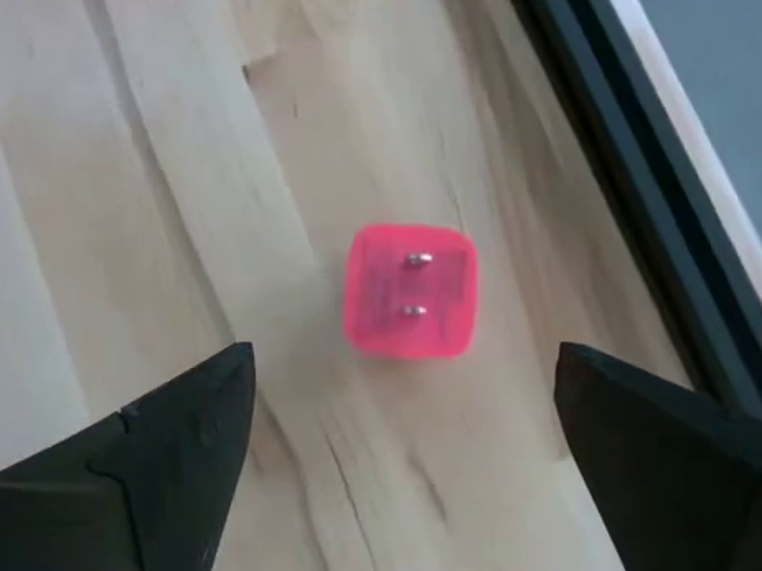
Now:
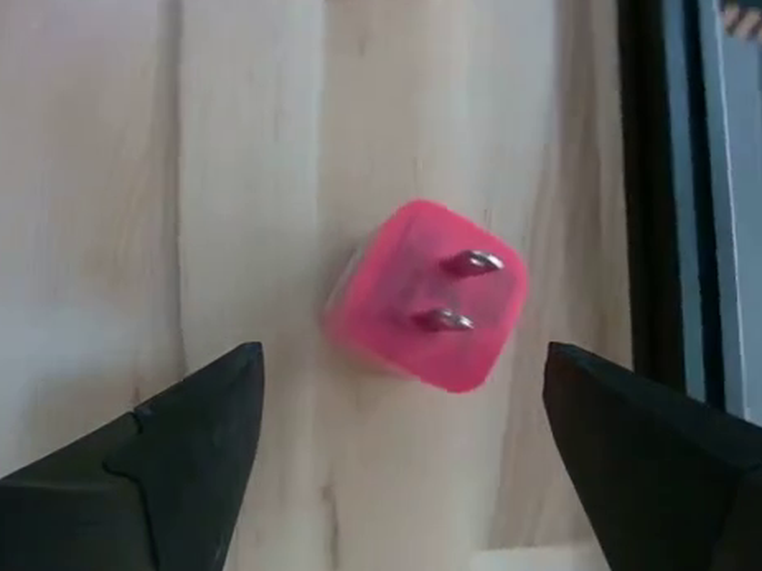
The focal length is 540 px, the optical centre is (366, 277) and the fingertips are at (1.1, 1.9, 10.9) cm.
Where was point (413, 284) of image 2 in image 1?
[387, 289]
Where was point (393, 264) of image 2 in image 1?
[366, 281]
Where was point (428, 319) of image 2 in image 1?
[406, 312]
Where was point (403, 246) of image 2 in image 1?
[366, 266]
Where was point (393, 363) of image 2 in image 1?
[398, 353]
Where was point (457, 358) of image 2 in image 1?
[442, 332]
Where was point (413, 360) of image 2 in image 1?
[408, 346]
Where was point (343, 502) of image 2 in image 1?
[430, 465]
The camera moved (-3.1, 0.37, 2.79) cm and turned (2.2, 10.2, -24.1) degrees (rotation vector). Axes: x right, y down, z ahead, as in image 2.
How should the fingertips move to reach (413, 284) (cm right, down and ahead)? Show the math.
In image 1: (387, 289)
Lens distortion: small
Corrected for the turn = (387, 289) rotated by (-2.2, -10.2, 24.1) degrees = (282, 297)
Parallax in x = 282 - 413 = -131 px
Pixels from centre = 282 - 366 = -84 px
Depth = (focal length × move right - pixels from centre × move ahead) / parallax = (540 × (-3.1) - (-84) × 2.79) / (-131) = (-1674 - (-234.36)) / (-131) = -1439.64 / (-131) = 11.0 cm
Right of the camera = (x - centre x) × depth / focal length = (413 - 366) × 11.0 / 540 = 1.0 cm
Down from the camera = (y - centre y) × depth / focal length = (284 - 277) × 11.0 / 540 = 0.1 cm
Offset = (right, down, depth) - fingertips = (1.0, 0.1, 11.0) - (1.1, 1.9, 10.9) = (-0.1, -1.8, 0.1) cm
Between the fingers? maybe
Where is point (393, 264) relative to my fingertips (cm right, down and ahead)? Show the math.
In image 1: (366, 281)
Lens distortion: small
Corrected for the turn = (366, 281) rotated by (-2.2, -10.2, 24.1) degrees = (266, 281)
Parallax in x = 266 - 393 = -127 px
Pixels from centre = 266 - 366 = -100 px
Depth = (focal length × move right - pixels from centre × move ahead) / parallax = (540 × (-3.1) - (-100) × 2.79) / (-127) = (-1674 - (-279)) / (-127) = -1395 / (-127) = 11.0 cm
Right of the camera = (x - centre x) × depth / focal length = (393 - 366) × 11.0 / 540 = 0.6 cm
Down from the camera = (y - centre y) × depth / focal length = (264 - 277) × 11.0 / 540 = -0.3 cm
Offset = (right, down, depth) - fingertips = (0.6, -0.3, 11.0) - (1.1, 1.9, 10.9) = (-0.5, -2.2, 0.1) cm
Between the fingers? no
